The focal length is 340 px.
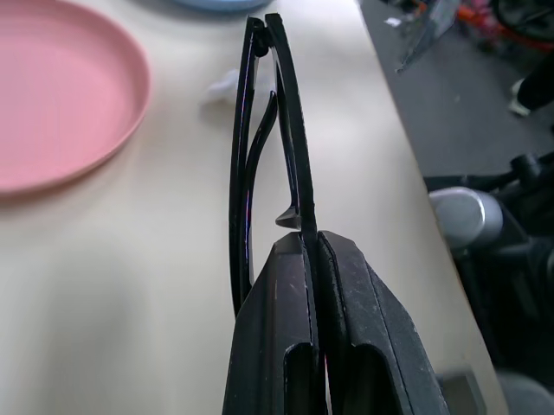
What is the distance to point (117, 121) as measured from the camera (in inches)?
10.13

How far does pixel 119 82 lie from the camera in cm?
27.1

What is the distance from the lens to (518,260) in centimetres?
38.0

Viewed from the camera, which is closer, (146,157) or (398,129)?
(146,157)

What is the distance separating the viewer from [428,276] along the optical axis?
0.863 feet

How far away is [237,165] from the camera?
0.395 feet

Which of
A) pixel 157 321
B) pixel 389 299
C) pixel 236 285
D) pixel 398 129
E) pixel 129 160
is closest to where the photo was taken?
pixel 389 299

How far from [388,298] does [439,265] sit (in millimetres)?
228

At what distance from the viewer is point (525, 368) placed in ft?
1.206

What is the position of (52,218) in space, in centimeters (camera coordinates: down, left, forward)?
(0.6, 15.0, 22.2)

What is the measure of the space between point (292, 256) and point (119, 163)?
215mm

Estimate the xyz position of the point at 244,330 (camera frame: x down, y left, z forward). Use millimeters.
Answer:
(23, 6, 63)

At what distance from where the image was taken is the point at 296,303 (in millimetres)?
64

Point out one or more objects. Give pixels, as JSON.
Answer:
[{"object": "glasses", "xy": [264, 130]}]

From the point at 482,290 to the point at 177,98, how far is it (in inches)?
16.15

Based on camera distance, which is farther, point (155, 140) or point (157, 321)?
point (155, 140)

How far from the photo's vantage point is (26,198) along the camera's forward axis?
0.734 feet

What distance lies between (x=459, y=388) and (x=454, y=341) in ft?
0.156
